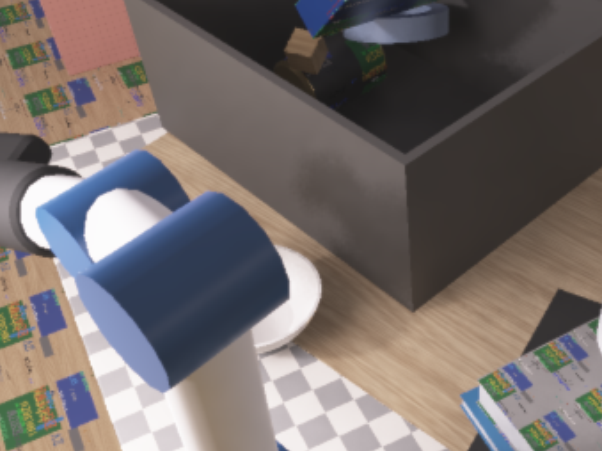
Euclidean the cube at (306, 52)–point (263, 324): 295 mm
the cube at (306, 52) distance to camera: 911 mm
depth at point (196, 180): 948 mm
point (403, 276) z-depth: 753 mm
range point (403, 276) to point (473, 224): 80 mm
point (570, 318) to point (414, 224) dist: 151 mm
range to point (263, 324): 784 mm
